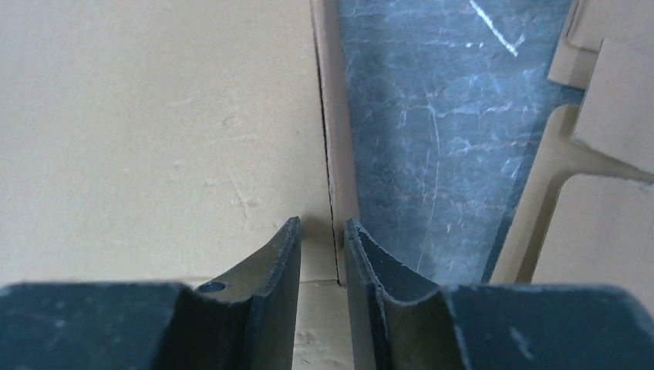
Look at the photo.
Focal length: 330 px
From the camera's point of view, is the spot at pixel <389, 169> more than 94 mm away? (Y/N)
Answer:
Y
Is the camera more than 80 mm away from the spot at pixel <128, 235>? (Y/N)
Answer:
Y
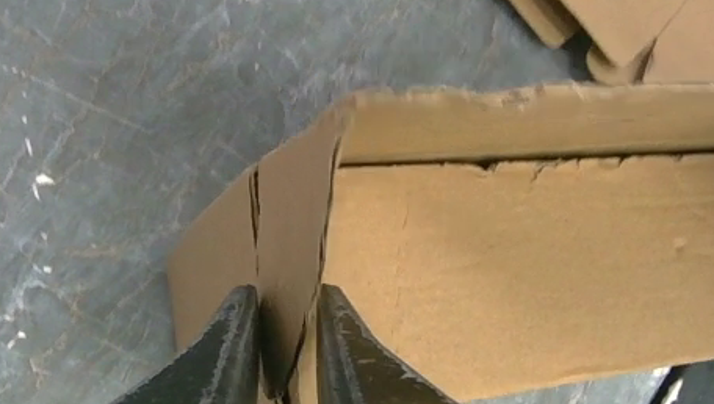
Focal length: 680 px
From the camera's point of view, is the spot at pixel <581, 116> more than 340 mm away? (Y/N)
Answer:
N
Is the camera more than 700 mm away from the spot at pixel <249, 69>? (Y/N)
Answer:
N
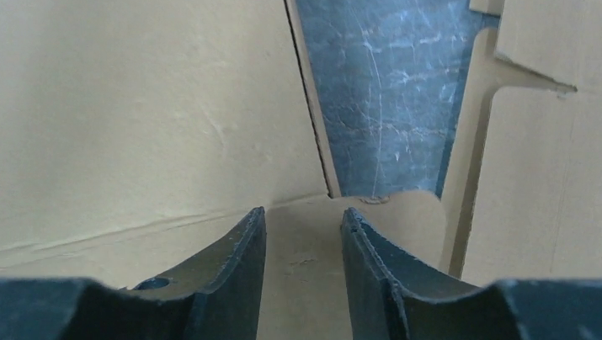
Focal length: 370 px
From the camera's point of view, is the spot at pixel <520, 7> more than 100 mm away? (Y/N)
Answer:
Y
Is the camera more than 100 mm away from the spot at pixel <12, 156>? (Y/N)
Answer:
Y
